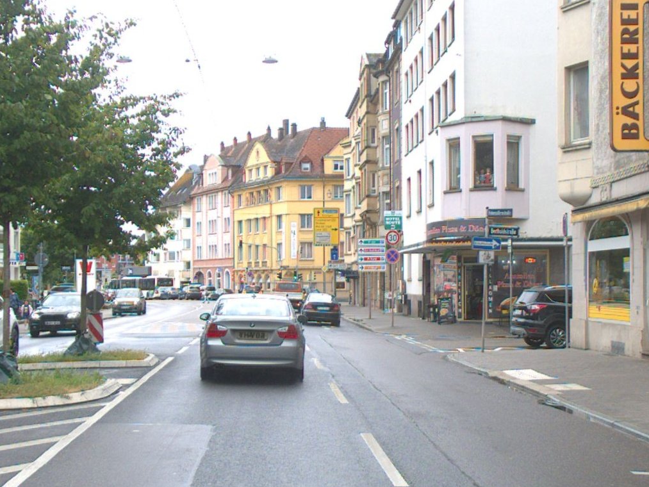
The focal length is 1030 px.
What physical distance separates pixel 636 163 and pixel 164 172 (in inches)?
383

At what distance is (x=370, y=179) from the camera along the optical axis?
2855 inches

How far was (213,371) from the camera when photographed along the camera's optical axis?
1655cm

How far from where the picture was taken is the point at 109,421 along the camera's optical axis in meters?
11.6

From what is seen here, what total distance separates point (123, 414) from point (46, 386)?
204 centimetres

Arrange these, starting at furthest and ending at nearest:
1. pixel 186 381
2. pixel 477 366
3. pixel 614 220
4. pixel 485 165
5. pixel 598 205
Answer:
pixel 485 165
pixel 614 220
pixel 598 205
pixel 477 366
pixel 186 381

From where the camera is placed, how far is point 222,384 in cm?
1637

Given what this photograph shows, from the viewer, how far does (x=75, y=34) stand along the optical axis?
1449cm

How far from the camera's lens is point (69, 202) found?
20.4m

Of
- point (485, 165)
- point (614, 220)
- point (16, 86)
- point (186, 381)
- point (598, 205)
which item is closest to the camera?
point (16, 86)

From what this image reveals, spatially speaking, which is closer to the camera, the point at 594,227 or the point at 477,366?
the point at 477,366

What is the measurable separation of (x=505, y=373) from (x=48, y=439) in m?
11.5

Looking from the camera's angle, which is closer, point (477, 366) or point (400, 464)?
point (400, 464)

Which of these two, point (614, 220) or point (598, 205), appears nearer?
point (598, 205)

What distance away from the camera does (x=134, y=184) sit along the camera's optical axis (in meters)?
19.6

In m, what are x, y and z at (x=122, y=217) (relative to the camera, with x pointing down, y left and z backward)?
(-0.48, 3.99, -20.39)

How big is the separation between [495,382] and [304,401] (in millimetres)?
4932

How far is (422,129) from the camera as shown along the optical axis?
171 ft

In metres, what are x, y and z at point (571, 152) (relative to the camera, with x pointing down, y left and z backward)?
(-2.08, -5.98, -25.28)

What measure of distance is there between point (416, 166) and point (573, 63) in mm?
27919

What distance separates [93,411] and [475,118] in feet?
96.8

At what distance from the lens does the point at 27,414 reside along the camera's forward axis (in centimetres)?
1257

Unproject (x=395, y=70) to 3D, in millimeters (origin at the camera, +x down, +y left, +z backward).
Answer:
(-9809, -4219, -62045)
